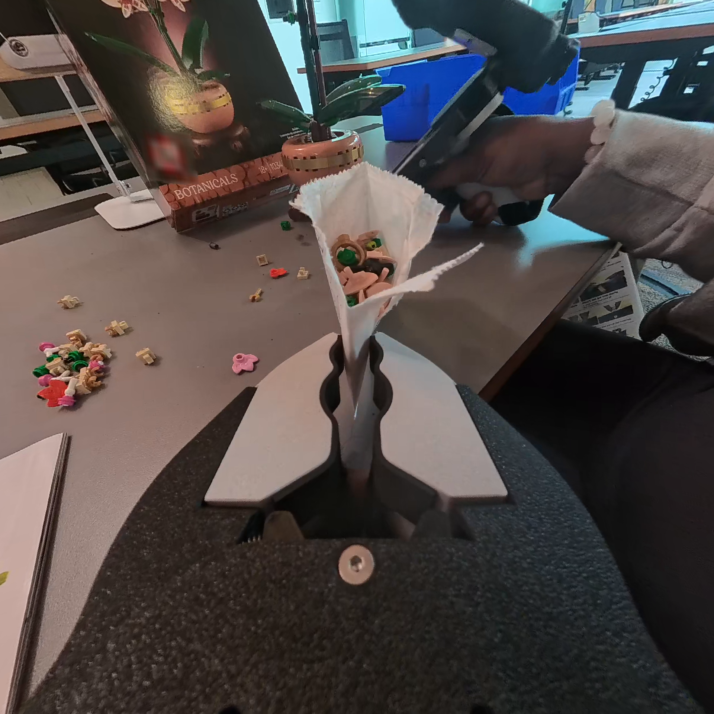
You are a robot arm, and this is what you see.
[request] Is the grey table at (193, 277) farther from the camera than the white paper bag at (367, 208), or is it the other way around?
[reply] The more distant is the grey table.
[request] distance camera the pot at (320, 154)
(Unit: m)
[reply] It's roughly 0.271 m from the lens.
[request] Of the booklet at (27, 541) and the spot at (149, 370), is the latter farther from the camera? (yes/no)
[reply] Yes.
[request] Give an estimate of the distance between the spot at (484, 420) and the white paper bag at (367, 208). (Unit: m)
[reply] I'd say 0.127 m.
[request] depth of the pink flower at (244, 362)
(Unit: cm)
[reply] Approximately 18.2 cm.
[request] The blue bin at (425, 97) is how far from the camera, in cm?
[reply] Roughly 49.5 cm.
